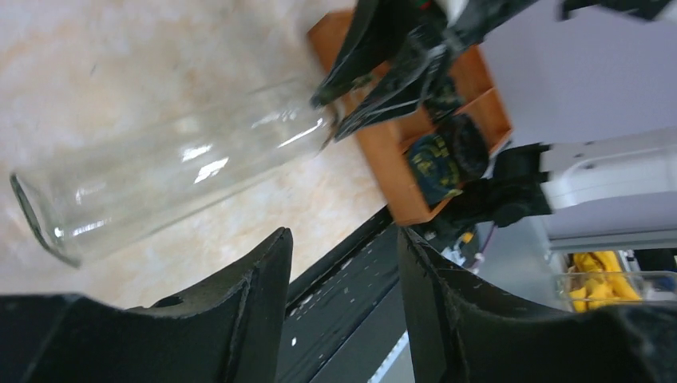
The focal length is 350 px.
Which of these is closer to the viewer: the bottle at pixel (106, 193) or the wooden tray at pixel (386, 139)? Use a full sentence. Of the two, the bottle at pixel (106, 193) and the wooden tray at pixel (386, 139), the one nearest the camera is the bottle.
